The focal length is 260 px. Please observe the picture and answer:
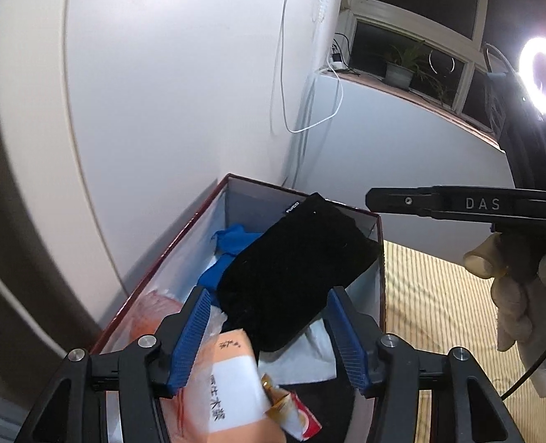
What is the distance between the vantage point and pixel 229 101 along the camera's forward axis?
0.244 m

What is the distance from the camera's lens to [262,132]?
1.247 ft

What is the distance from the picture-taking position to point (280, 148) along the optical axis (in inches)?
21.11

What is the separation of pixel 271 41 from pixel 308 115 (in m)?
0.374

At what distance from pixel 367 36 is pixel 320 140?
85.4 centimetres

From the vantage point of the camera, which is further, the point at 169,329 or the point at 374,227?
the point at 374,227

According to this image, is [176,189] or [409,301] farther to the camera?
[409,301]

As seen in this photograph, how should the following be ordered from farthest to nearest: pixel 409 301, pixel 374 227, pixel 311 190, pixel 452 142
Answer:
pixel 311 190
pixel 452 142
pixel 409 301
pixel 374 227

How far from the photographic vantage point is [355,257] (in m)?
0.213

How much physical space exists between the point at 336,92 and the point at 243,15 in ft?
1.474

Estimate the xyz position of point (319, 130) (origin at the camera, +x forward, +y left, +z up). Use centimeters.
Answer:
(64.9, -12.6, 24.6)

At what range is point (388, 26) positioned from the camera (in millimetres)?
895

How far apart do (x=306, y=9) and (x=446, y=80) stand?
1086 millimetres

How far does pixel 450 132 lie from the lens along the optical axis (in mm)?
523

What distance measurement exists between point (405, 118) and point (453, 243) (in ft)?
1.442

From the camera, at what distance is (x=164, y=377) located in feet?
0.200

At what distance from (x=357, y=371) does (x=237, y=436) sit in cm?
11.6

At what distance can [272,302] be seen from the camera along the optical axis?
20.9 centimetres

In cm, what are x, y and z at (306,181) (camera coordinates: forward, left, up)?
(75.0, -10.0, 11.8)

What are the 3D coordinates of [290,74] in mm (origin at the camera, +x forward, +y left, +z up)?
(408, -32, 267)

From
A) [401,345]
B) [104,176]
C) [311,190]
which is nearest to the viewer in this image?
[401,345]

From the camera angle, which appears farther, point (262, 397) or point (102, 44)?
point (262, 397)

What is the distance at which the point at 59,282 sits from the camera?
100 millimetres
